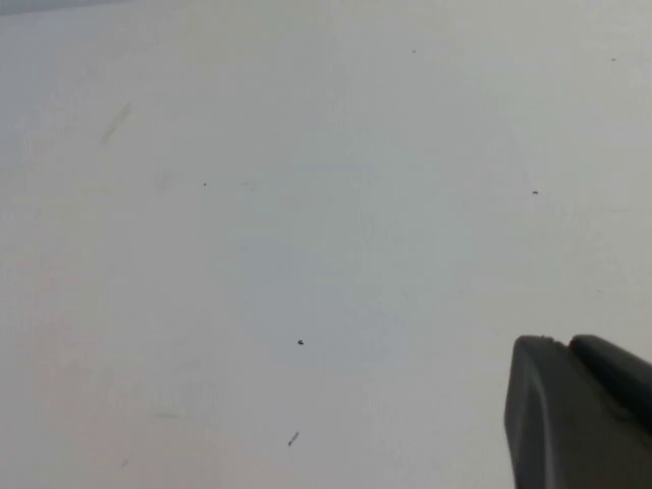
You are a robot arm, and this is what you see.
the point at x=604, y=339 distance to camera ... 28.4 cm.
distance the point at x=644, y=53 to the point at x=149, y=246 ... 40.7 cm.
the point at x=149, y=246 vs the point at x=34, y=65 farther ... The point at x=34, y=65.
